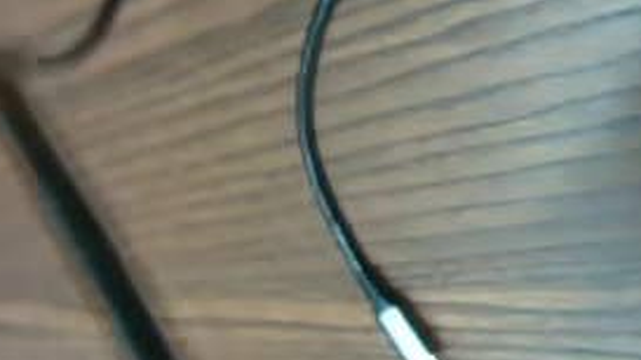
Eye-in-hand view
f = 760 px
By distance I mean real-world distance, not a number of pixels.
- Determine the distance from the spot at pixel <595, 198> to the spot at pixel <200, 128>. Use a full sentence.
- The straight-line distance between the spot at pixel <595, 198> and the spot at pixel <200, 128> is 0.141 m.
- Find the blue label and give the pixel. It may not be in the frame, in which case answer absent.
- absent
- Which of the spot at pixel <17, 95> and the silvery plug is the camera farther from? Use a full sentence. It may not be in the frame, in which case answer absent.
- As for the spot at pixel <17, 95> and the silvery plug, the farther away is the spot at pixel <17, 95>.
